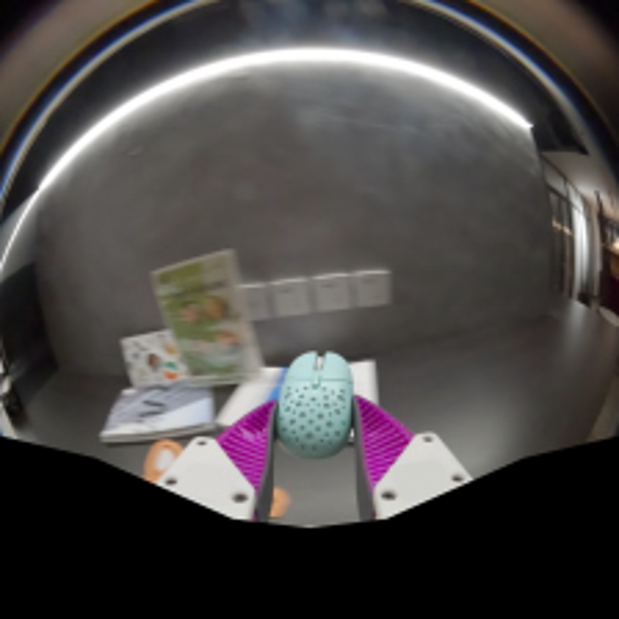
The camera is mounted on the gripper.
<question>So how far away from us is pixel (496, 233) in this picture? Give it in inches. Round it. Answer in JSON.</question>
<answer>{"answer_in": 23}</answer>
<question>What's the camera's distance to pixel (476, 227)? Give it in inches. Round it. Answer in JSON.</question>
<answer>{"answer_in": 22}</answer>
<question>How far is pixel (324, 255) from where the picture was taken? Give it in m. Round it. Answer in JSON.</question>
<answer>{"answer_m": 0.57}</answer>
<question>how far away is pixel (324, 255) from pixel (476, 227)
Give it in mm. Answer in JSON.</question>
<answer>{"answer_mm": 480}</answer>
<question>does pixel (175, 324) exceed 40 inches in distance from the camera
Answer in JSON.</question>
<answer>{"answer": false}</answer>
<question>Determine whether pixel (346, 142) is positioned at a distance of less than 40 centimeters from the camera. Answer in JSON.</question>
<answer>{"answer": false}</answer>
